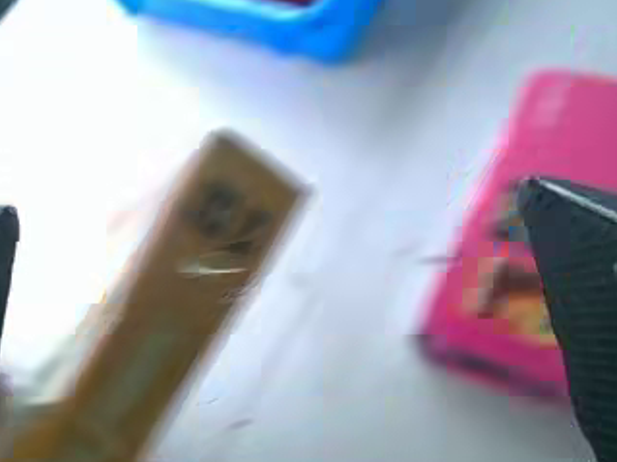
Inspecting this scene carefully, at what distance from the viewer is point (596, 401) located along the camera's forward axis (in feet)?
0.302

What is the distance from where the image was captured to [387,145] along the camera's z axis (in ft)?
1.274

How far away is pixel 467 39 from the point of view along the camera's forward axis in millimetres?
403

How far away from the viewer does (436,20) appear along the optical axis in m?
0.417

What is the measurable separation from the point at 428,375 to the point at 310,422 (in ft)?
0.175

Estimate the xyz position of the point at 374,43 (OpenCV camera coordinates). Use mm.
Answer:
(36, -103, 424)

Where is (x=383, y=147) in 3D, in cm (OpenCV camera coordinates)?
(3.7, -4.2, 38.8)

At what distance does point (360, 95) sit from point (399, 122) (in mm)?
30

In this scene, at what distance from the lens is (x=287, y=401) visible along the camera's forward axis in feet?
1.116

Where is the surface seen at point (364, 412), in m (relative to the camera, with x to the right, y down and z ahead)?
(0.022, 0.075, 0.326)

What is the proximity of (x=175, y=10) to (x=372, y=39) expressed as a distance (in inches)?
5.36

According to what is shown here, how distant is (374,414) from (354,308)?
4.9 cm

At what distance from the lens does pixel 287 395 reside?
1.121 feet

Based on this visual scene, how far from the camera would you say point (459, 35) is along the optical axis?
0.406 metres

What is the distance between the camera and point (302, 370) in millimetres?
345

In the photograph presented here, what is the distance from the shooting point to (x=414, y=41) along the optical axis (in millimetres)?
414
